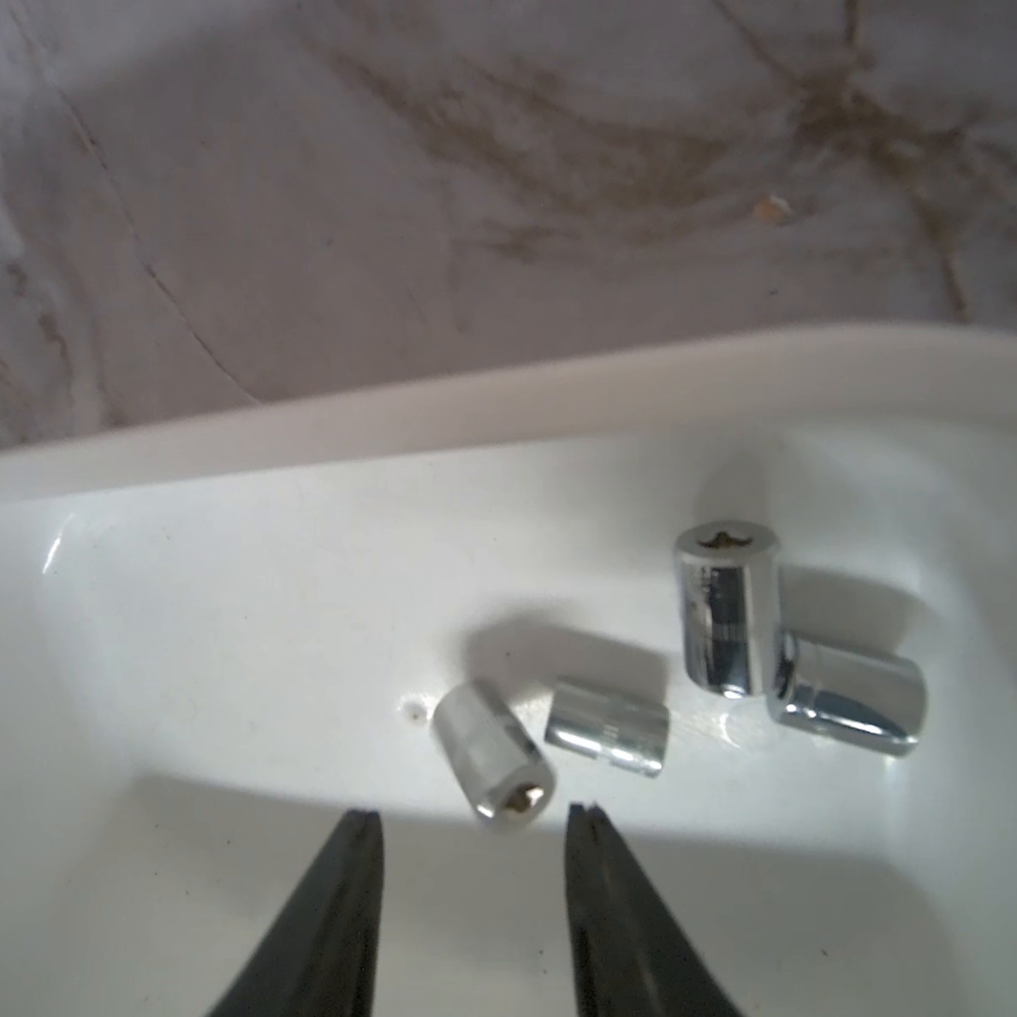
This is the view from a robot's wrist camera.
The small shiny socket at pixel (x=604, y=725) is roughly 1.5 cm across.
A ruler laid along the small shiny socket at pixel (x=604, y=725) would read about 2.5 cm.
